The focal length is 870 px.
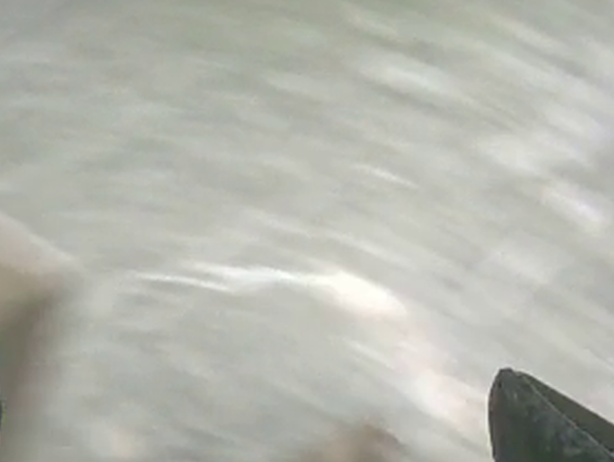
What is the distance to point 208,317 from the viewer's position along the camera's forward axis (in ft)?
1.659

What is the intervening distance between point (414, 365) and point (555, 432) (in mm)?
344

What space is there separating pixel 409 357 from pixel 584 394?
0.290 feet

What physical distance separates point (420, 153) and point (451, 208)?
0.043m

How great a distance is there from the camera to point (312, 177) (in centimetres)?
52.8

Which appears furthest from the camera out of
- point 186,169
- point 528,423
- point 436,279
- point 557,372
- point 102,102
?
point 102,102

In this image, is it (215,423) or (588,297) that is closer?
(588,297)

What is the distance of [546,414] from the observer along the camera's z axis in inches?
4.66

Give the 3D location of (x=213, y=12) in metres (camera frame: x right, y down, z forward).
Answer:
(-0.067, -0.154, 0.621)

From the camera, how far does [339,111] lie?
0.545m

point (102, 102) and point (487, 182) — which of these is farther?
point (102, 102)

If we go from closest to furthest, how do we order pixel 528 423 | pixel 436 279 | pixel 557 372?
pixel 528 423 < pixel 557 372 < pixel 436 279

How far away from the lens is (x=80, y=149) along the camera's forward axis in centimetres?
60.1

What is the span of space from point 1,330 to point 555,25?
1.311 ft

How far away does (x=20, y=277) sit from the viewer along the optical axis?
0.748 feet

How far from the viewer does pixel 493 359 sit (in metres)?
0.441

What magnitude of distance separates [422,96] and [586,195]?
11.8 centimetres

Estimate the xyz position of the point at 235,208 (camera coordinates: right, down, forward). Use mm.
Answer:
(-45, -13, 535)

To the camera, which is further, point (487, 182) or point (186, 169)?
point (186, 169)

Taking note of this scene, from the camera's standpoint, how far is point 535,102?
0.504 meters

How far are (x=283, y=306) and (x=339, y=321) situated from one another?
3.5cm

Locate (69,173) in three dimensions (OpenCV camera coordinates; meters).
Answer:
(-0.163, -0.039, 0.594)

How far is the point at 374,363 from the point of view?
1.511ft
